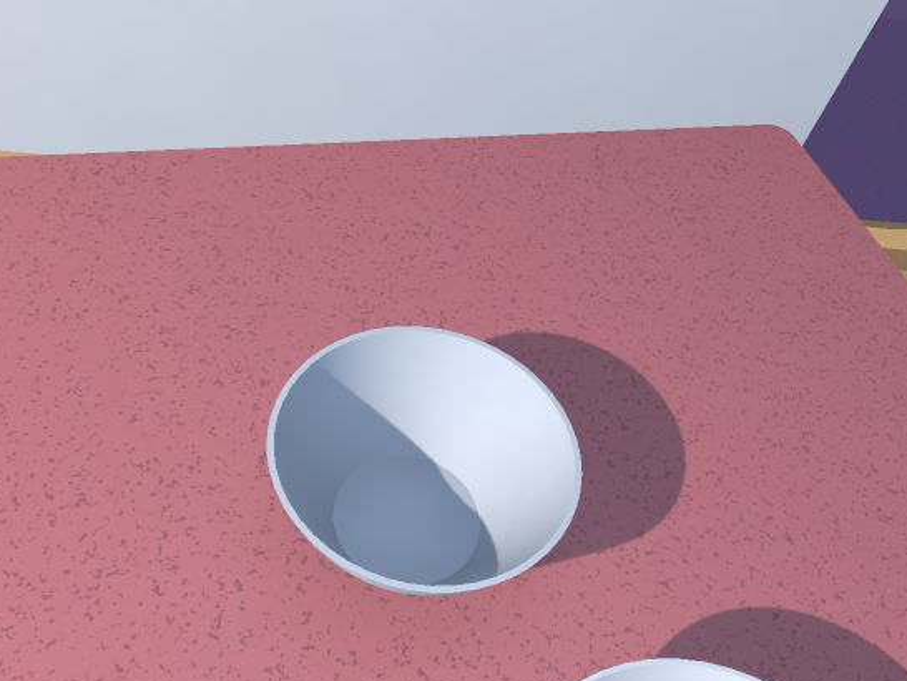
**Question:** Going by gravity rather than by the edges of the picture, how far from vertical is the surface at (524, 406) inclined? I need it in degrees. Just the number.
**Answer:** 23

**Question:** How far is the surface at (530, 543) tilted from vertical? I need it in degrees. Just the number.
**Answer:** 24

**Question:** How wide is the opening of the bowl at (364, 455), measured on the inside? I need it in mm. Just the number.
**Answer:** 114

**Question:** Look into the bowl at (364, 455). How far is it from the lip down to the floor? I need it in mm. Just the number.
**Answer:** 55

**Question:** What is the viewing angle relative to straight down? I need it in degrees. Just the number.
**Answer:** 42

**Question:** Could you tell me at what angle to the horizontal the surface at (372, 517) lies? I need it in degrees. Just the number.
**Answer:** 0

